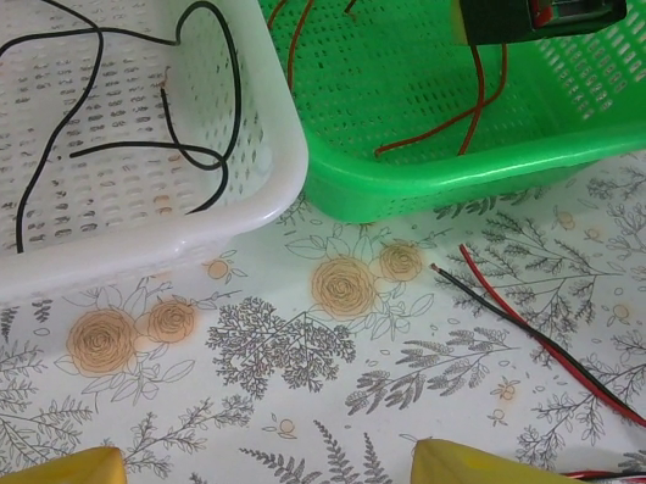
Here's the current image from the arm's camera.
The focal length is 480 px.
For the green plastic basket @ (382, 76) versus the white basket @ (105, 213) in the camera frame, the vertical direction is up.
To place the white basket @ (105, 213) at the green plastic basket @ (382, 76), the robot would have to move it horizontally to the right in the image.
